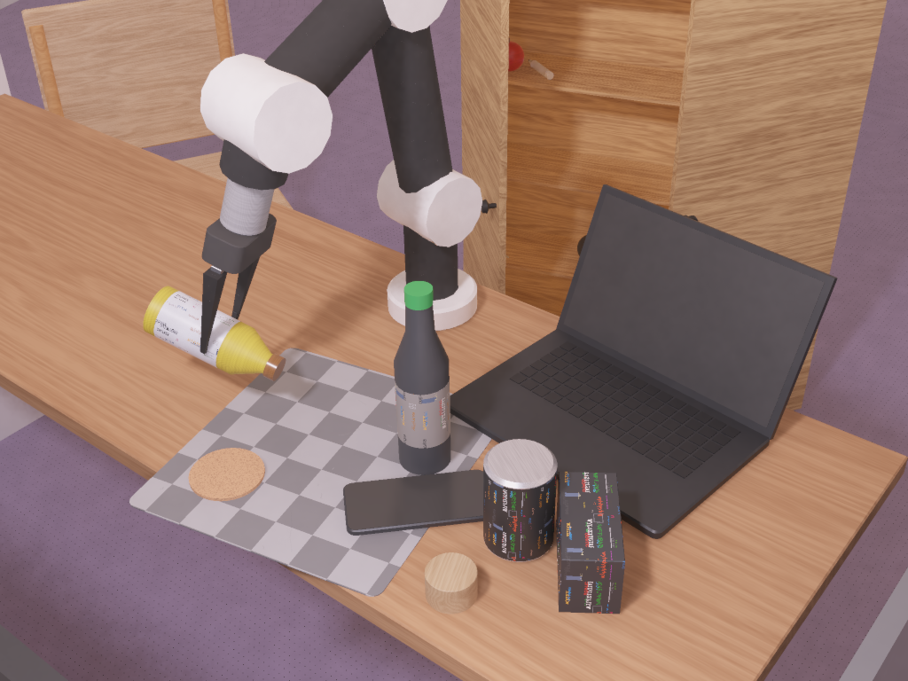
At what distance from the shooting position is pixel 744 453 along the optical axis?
4.154 ft

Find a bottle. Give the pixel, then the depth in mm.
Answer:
(225,339), 1285 mm

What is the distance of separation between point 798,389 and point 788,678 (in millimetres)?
758

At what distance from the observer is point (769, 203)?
215.2 centimetres

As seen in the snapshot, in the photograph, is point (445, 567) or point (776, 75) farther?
point (776, 75)

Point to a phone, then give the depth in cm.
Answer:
(413, 502), 121.5 cm

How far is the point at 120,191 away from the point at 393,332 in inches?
24.86

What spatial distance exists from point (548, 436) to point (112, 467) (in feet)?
4.589

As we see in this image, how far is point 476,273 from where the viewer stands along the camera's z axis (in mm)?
2467

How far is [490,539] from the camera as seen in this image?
1151mm

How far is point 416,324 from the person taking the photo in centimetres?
116.1

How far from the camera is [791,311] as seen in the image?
4.141ft

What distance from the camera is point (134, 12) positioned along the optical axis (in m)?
2.346

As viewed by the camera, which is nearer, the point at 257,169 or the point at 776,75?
the point at 257,169

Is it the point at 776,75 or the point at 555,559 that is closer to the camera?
the point at 555,559

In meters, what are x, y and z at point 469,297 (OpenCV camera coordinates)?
(0.021, -0.058, 1.502)

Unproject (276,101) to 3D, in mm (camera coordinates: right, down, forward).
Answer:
(-172, -232, 1082)

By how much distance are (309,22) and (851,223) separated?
7.966 feet

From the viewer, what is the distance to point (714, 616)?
109.1 centimetres
